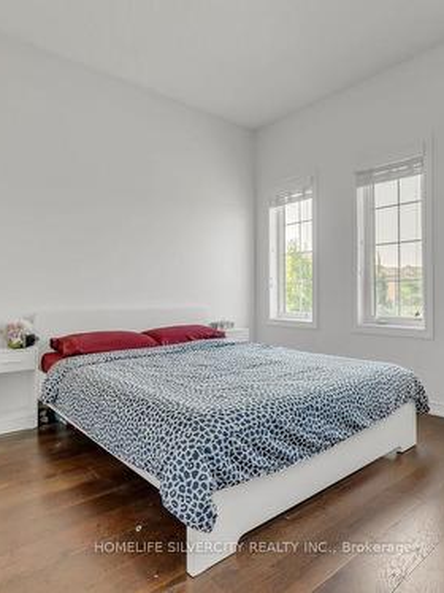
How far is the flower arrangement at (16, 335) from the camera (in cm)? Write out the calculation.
Endpoints: (3, 340), (35, 329)
Physical span ≈ 25.9 cm
Apparent span = √((35 − 3)² + (340 − 329)²) = 34 px
Focal length ≈ 390 px
Distance = focal length × physical span ÷ apparent span = 390 × 25.9 ÷ 34 = 297.1 cm
